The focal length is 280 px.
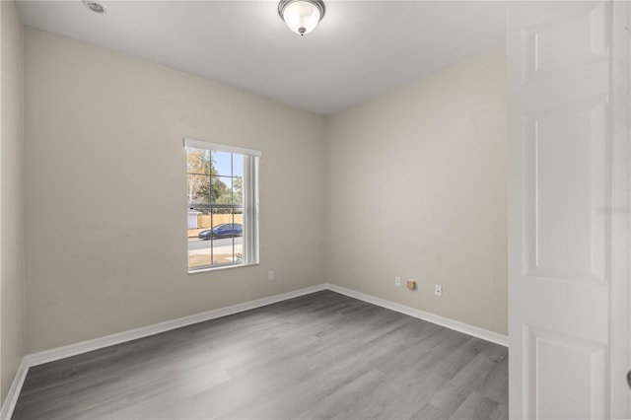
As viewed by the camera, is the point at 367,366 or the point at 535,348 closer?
the point at 535,348

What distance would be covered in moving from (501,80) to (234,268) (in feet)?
11.9

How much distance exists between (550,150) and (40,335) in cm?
381

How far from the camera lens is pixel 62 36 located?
254 cm

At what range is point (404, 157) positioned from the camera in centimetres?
356

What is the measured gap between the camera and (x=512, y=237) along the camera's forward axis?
47.2 inches

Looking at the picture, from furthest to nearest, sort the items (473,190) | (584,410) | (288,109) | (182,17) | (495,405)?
1. (288,109)
2. (473,190)
3. (182,17)
4. (495,405)
5. (584,410)

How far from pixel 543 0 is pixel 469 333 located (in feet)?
9.47

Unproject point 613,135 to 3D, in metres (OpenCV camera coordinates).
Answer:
(1.03, -0.26, 0.96)

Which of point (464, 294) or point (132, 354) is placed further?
point (464, 294)

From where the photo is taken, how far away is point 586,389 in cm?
103

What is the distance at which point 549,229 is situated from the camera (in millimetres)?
1101

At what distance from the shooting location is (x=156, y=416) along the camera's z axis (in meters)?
1.78

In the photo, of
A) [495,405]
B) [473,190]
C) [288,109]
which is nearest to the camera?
[495,405]

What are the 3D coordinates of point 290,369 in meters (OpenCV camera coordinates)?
(-0.21, 1.31, 2.30)

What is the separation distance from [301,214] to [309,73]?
2.01 metres

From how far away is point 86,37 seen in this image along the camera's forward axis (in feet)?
8.43

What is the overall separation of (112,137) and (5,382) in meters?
2.08

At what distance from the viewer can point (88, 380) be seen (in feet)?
7.11

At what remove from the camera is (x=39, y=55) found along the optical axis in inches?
96.0

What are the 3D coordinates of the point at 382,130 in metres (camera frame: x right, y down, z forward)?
(0.91, -1.09, 3.83)

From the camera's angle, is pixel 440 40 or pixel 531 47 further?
pixel 440 40

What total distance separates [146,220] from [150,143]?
823mm
